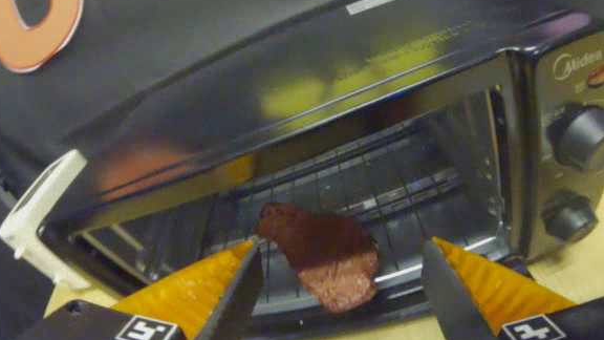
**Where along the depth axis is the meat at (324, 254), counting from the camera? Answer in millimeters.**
218mm.

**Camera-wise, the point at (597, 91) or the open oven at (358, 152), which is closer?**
The point at (597, 91).

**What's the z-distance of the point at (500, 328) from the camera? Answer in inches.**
2.9in.

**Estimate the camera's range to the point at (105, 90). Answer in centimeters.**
50.8cm.

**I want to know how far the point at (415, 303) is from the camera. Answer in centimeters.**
20.7cm.

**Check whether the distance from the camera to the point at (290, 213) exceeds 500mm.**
Nope.

